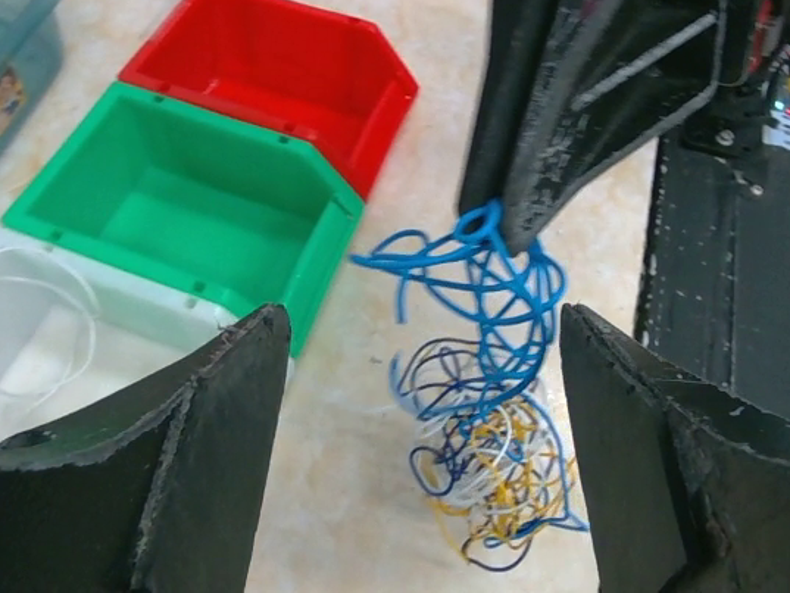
As the frame is displayed, does the red plastic bin at (284, 64) sit down or up from the green plastic bin at (202, 202)? -> up
Would moving right or moving left take the gripper away from the red plastic bin at (284, 64)? -> right
Is the green plastic bin at (202, 202) placed to the right of the hand? -> no
